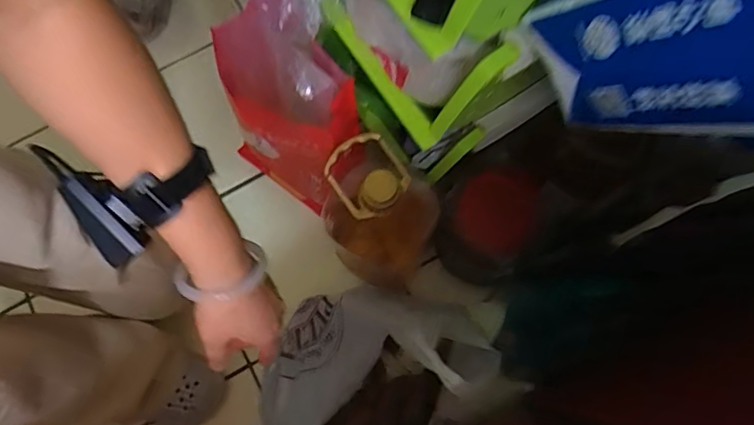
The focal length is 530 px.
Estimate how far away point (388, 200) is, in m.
0.73
